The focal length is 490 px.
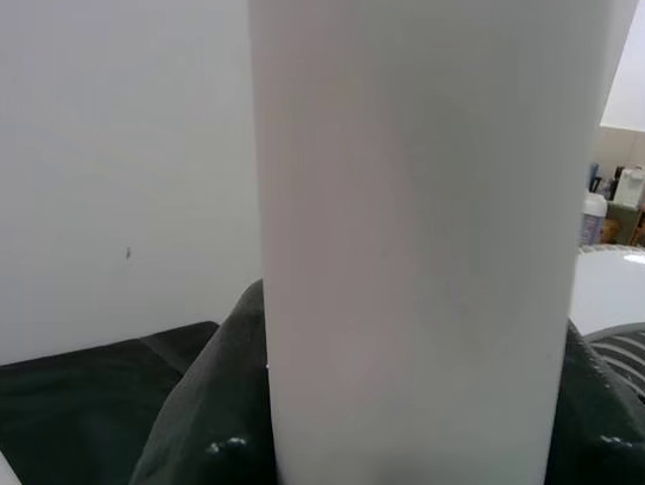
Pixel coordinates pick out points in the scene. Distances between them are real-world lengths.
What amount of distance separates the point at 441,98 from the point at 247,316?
0.129 feet

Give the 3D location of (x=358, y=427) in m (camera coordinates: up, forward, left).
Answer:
(-0.020, 0.053, -0.004)

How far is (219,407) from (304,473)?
0.041ft

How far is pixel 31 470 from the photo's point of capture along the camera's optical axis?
405 mm

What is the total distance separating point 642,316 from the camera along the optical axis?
0.398 meters

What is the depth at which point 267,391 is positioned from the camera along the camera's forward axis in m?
0.060

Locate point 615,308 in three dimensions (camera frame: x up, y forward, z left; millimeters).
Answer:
(-58, 410, -256)

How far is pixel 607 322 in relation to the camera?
1.313ft

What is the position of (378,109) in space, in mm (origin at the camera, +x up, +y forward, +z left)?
(15, 54, -6)

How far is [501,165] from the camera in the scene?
0.177 feet

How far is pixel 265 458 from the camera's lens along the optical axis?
56 millimetres

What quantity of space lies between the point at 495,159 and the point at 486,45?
0.012 meters

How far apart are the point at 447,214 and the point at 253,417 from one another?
0.107ft

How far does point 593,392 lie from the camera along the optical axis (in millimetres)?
58

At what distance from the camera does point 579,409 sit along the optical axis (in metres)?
0.057

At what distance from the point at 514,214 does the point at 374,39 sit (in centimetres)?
2.5

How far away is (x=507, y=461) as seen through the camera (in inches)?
2.15
